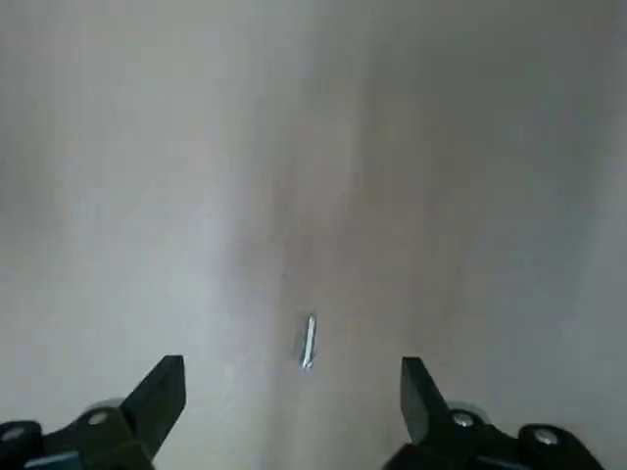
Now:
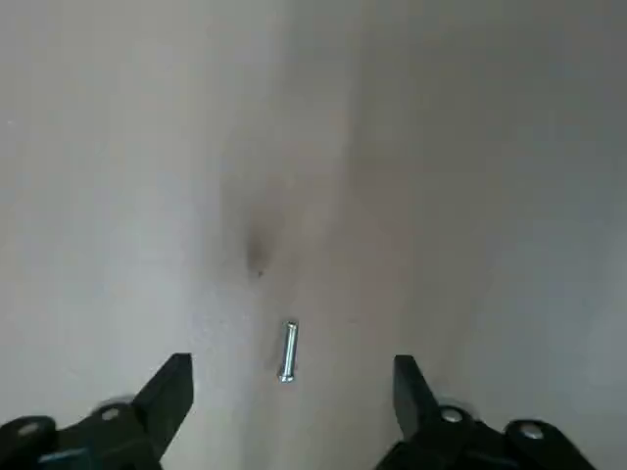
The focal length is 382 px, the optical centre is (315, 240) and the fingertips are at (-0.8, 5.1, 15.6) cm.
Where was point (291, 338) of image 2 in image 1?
[311, 329]
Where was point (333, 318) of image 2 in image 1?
[346, 312]
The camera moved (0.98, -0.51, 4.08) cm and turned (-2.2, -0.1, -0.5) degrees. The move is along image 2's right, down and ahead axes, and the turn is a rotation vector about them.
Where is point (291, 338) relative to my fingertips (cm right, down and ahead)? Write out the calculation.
In image 1: (311, 329)
Lens distortion: small
Corrected for the turn = (311, 329) rotated by (2.2, 0.1, 0.5) degrees = (311, 314)
Disparity in y = 314 - 338 = -24 px
Pixels from centre = 314 - 240 = 74 px
Depth = (focal length × move down - pixels from centre × move ahead) / disparity = (382 × (-0.51) - 74 × 4.08) / (-24) = (-194.82 - 301.92) / (-24) = -496.74 / (-24) = 20.7 cm
Right of the camera = (x - centre x) × depth / focal length = (291 - 315) × 20.7 / 382 = -1.3 cm
Down from the camera = (y - centre y) × depth / focal length = (338 - 240) × 20.7 / 382 = 5.3 cm
From the fingertips = (right, down, depth) - fingertips = (-1.3, 5.3, 20.7) - (-0.8, 5.1, 15.6) = (-0.5, 0.2, 5.1) cm
Would the fingertips close on that exact spot? no
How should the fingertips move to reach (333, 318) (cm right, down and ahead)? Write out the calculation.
In image 1: (346, 312)
Lens distortion: small
Corrected for the turn = (346, 312) rotated by (2.2, 0.1, 0.5) degrees = (346, 297)
Disparity in y = 297 - 318 = -21 px
Pixels from centre = 297 - 240 = 57 px
Depth = (focal length × move down - pixels from centre × move ahead) / disparity = (382 × (-0.51) - 57 × 4.08) / (-21) = (-194.82 - 232.56) / (-21) = -427.38 / (-21) = 20.4 cm
Right of the camera = (x - centre x) × depth / focal length = (333 - 315) × 20.4 / 382 = 1.0 cm
Down from the camera = (y - centre y) × depth / focal length = (318 - 240) × 20.4 / 382 = 4.2 cm
From the fingertips = (right, down, depth) - fingertips = (1.0, 4.2, 20.4) - (-0.8, 5.1, 15.6) = (1.8, -0.9, 4.8) cm
Would the fingertips close on that exact spot? no
